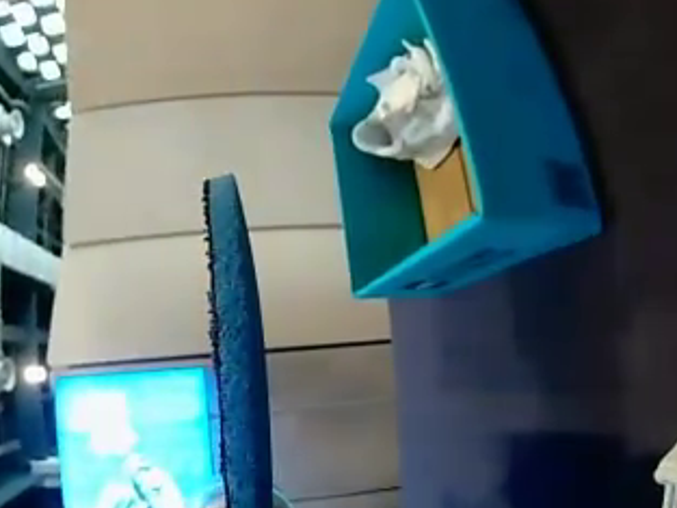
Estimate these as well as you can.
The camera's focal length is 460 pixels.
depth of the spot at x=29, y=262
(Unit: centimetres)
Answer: 476.8
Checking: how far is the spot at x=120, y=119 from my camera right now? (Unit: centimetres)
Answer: 218.3
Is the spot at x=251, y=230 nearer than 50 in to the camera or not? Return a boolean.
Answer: False
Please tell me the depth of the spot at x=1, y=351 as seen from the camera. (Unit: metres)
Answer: 4.255
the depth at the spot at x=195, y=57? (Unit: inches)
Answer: 86.9
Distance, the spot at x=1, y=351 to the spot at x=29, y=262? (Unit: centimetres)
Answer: 118.4
